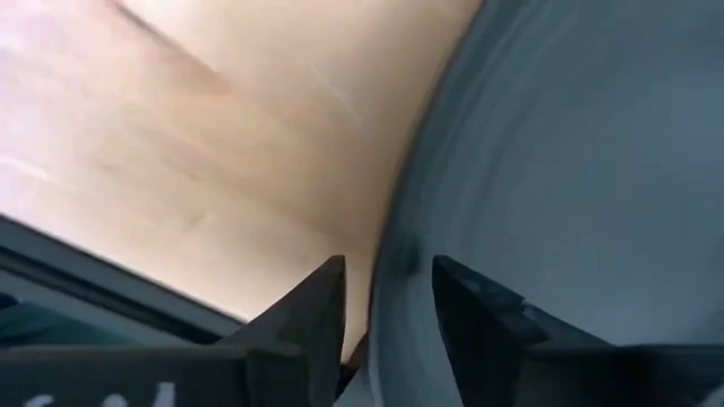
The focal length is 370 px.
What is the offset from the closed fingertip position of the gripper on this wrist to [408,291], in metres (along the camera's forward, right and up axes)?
(0.008, 0.005, -0.008)

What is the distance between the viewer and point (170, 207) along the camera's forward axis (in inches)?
3.70

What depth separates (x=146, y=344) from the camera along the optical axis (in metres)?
0.104

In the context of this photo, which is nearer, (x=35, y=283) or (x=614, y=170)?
(x=35, y=283)

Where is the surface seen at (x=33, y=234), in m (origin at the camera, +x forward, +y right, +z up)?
(0.089, -0.080, -0.007)

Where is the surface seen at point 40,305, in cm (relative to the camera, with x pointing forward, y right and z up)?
(9.5, -8.4, -2.6)

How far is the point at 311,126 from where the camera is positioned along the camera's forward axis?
94 mm

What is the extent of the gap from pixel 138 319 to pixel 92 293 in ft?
0.045

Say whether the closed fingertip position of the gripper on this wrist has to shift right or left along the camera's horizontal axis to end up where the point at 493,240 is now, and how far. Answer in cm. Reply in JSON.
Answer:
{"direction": "right", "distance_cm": 3.2}

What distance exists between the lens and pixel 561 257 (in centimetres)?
12.3

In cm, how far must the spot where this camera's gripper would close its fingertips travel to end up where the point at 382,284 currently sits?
0.8

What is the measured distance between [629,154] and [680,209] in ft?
0.113

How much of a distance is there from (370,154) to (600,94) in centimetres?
6.9

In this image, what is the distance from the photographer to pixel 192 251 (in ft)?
0.328

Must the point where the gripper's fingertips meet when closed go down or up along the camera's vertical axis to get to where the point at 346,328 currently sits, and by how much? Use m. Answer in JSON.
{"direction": "down", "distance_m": 0.022}

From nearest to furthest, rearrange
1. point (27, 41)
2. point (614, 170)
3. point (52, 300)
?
point (27, 41) < point (52, 300) < point (614, 170)

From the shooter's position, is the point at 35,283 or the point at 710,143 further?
the point at 710,143

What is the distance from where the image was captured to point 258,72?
0.086 m

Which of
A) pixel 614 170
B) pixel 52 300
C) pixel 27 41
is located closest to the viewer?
pixel 27 41

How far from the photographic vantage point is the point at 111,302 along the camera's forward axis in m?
0.099

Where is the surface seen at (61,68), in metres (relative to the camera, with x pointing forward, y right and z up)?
(0.077, -0.063, 0.029)

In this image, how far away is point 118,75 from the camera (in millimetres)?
80

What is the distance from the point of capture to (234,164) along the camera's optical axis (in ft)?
0.306

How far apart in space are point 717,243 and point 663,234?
27 millimetres

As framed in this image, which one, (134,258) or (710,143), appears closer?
(134,258)

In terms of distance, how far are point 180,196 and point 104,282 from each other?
0.105 ft
